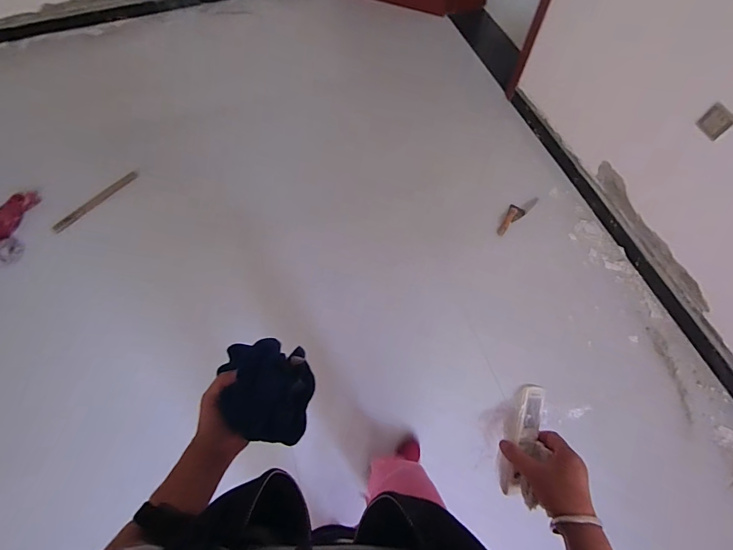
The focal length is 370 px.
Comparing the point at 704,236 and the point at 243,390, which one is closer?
the point at 243,390

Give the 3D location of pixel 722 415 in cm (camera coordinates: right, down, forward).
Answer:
(133.4, 52.9, 138.3)

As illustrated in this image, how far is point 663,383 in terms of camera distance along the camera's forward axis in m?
1.461

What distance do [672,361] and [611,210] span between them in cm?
68.5

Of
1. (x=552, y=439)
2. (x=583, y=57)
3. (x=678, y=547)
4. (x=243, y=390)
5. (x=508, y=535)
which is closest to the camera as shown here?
(x=243, y=390)

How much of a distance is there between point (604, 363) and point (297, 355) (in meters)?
1.562

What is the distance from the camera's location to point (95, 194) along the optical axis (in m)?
1.882

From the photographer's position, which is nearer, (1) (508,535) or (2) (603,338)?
(1) (508,535)

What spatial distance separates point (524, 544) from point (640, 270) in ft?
4.006

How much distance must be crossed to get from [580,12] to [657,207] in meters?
0.921

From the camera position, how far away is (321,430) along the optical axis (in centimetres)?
133.6

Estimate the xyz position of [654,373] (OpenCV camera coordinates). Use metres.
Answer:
(1.152, 0.394, 1.478)

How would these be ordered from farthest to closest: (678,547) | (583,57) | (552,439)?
(583,57), (678,547), (552,439)

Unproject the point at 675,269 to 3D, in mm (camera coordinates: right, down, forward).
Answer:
(1261, -22, 1509)

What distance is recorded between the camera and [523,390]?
53.1 centimetres

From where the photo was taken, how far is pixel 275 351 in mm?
498

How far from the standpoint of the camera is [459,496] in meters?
1.255

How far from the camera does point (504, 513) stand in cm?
115.9

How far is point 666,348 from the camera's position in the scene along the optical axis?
152.9 centimetres

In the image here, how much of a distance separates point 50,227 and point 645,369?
2772 mm

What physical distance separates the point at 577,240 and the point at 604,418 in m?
0.780

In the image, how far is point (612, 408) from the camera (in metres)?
1.568

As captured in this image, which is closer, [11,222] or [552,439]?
[552,439]
